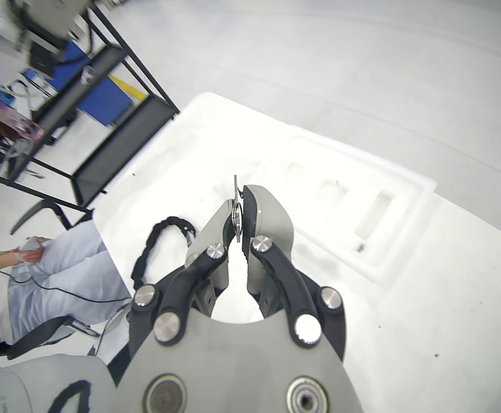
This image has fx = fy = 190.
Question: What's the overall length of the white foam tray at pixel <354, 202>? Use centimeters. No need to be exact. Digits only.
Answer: 30

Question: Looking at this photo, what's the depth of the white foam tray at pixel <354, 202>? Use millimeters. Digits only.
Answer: 351

